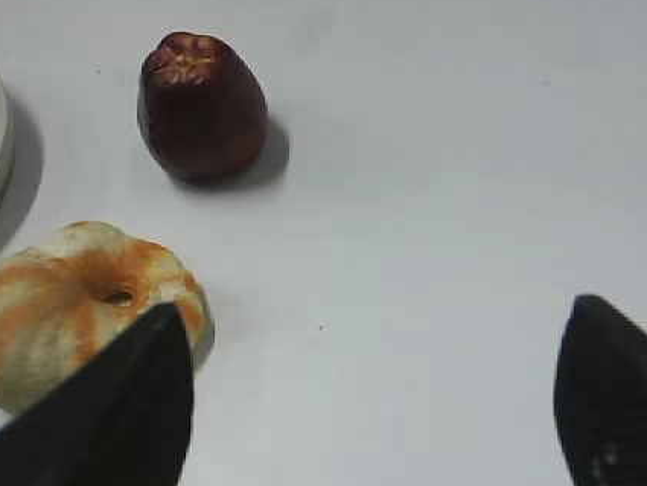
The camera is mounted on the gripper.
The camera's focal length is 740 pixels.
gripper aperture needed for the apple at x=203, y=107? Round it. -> Roughly 7 cm
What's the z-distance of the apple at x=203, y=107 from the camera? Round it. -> Roughly 38 cm
